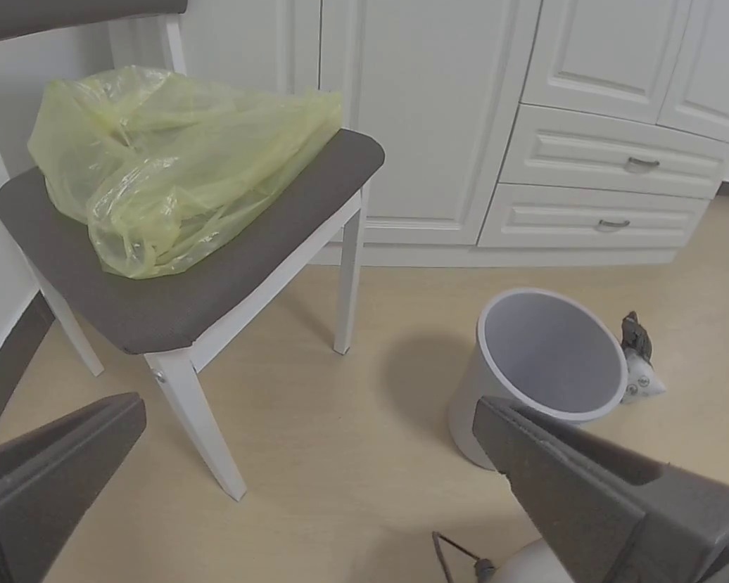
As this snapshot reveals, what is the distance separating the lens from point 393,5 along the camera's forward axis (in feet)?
1.613

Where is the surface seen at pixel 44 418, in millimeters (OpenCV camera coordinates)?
(-578, 269, 520)

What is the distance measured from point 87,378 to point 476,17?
0.998 meters

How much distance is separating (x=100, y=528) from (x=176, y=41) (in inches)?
31.44

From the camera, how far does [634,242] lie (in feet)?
3.165

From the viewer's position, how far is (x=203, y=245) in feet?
0.770

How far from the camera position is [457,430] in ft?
1.982

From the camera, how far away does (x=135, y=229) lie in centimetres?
18.5

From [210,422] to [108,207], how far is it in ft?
0.762

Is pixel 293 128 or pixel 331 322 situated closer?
pixel 293 128

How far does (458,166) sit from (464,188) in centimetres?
6.1

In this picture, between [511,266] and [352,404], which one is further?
[511,266]

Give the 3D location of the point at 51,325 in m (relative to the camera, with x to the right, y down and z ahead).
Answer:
(-0.698, 0.109, 0.653)

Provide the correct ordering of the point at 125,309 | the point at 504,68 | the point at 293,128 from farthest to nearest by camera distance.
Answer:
the point at 504,68 → the point at 293,128 → the point at 125,309

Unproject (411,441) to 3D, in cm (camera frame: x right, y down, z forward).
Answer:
(8.4, 26.0, 62.8)

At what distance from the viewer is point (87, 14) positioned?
291 millimetres

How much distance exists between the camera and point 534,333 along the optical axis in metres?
0.612

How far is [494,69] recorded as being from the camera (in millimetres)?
590

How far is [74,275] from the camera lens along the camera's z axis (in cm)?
22.0

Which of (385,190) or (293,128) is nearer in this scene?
(293,128)

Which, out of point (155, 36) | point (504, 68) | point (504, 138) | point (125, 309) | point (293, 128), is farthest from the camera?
point (504, 138)

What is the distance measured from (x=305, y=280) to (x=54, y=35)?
79.3cm

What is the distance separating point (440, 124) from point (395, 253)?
1.127ft
